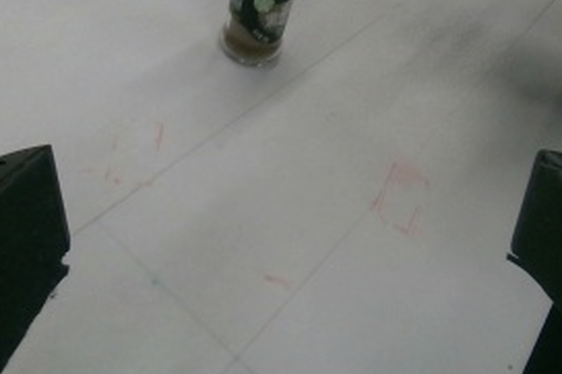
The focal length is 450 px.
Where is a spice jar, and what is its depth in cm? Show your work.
Location: (244, 46)
Opposite edges: (232, 0), (288, 14)
Span in the image = √((288 - 232)² + (14 - 0)²) = 58 px
Physical span ≈ 3.4 cm
Distance = focal length × physical span / span in the image = 450 × 3.4 / 58 = 26.4 cm
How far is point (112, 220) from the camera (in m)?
0.214
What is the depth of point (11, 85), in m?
0.242
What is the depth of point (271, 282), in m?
0.215
